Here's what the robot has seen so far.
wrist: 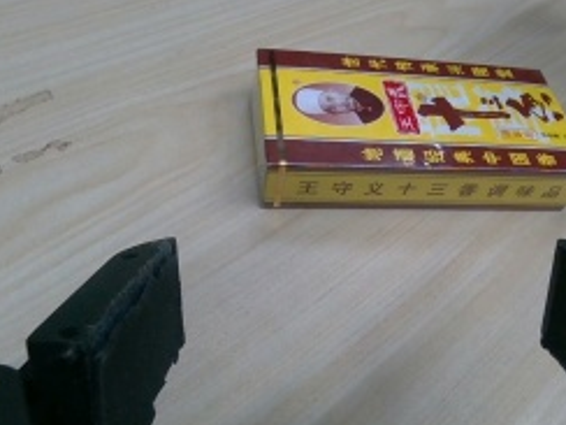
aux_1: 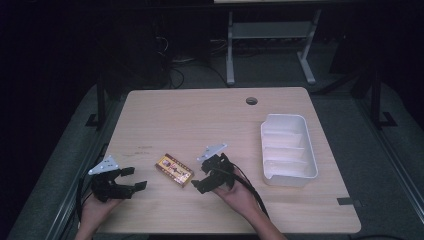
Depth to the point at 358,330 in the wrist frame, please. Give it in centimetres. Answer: 15.7
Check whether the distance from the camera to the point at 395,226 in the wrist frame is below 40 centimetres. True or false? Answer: true
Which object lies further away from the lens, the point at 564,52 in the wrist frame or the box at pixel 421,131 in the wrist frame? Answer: point at 564,52 in the wrist frame
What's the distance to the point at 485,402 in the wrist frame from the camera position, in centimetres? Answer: 14.6
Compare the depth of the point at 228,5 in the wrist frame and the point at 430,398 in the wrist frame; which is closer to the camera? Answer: point at 430,398 in the wrist frame
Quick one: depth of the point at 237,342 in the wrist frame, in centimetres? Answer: 15.1
